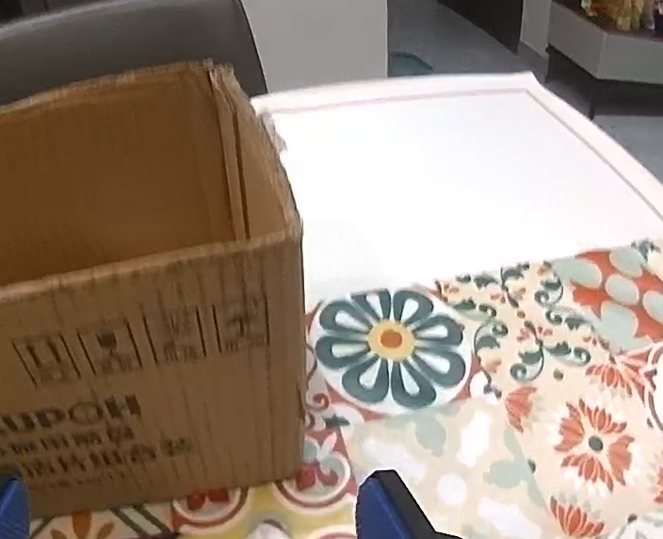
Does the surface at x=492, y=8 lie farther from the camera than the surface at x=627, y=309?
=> yes
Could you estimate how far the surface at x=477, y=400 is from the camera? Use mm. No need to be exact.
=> 310
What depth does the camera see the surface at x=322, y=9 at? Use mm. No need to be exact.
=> 1314
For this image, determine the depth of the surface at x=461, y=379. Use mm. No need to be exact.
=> 320
